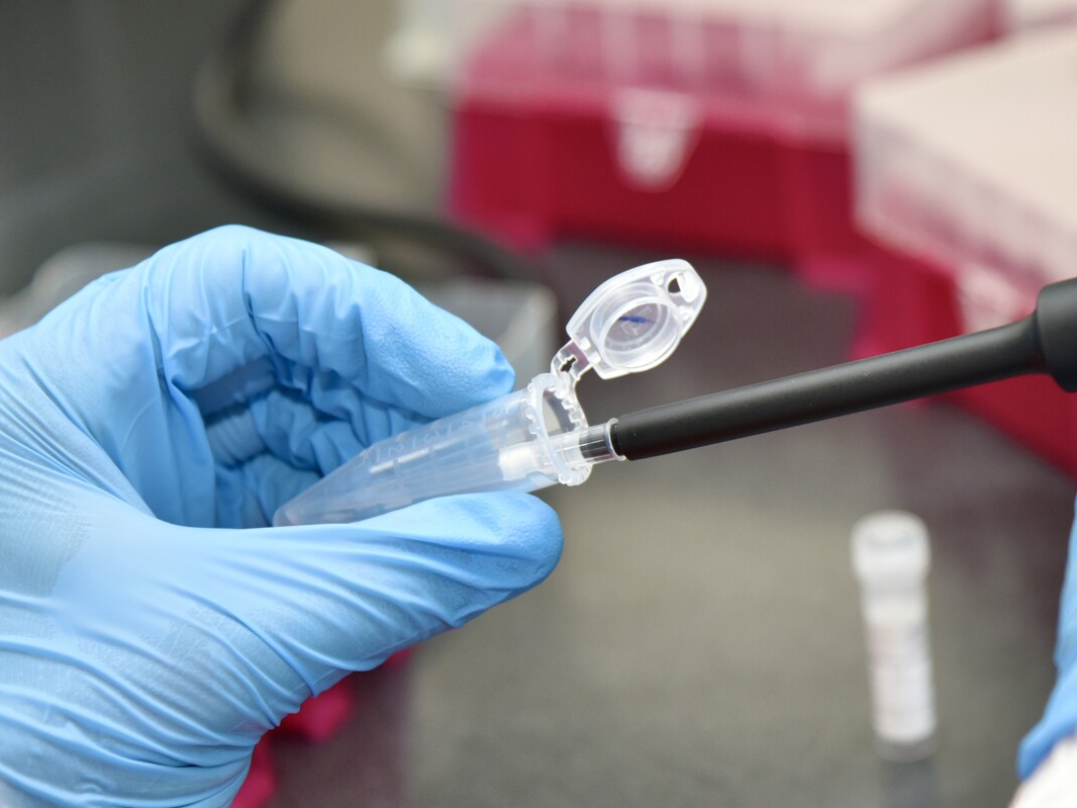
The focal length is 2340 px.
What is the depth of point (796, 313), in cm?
48.4
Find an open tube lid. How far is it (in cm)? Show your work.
Pixel: (631, 321)
Edge pixels: (554, 373), (697, 277)
Size in the image = sqrt((697 - 554)^2 + (373 - 277)^2) = 172 px
Actual size: about 2.1 cm
Distance from the camera = focal length * actual size / size in the image = 2340 * 2.1 / 172 = 28.6 cm
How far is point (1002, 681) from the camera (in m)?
0.388
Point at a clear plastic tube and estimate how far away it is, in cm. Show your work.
Pixel: (523, 415)
Edge pixels: (276, 523), (703, 295)
Size in the image = sqrt((703 - 276)^2 + (523 - 295)^2) = 484 px
Actual size: about 6.2 cm
Distance from the camera = focal length * actual size / size in the image = 2340 * 6.2 / 484 = 30.0 cm
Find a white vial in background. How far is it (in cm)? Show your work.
Pixel: (895, 631)
Edge pixels: (885, 511), (907, 759)
Size in the image = sqrt((907 - 885)^2 + (759 - 511)^2) = 249 px
Actual size: about 3.9 cm
Distance from the camera = focal length * actual size / size in the image = 2340 * 3.9 / 249 = 36.7 cm
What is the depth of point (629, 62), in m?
0.489
